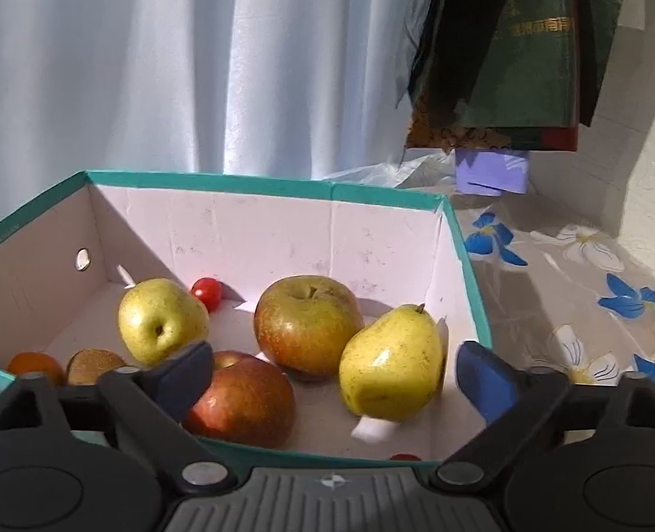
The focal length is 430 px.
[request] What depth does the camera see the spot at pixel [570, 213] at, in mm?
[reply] 506 mm
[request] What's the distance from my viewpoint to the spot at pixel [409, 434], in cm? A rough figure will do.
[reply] 24 cm
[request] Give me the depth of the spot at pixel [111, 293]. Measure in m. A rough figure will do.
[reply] 0.35 m
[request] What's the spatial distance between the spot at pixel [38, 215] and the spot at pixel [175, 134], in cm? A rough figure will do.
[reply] 25 cm
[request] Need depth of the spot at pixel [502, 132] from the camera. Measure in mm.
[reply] 367 mm
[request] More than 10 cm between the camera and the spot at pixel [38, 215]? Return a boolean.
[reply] true
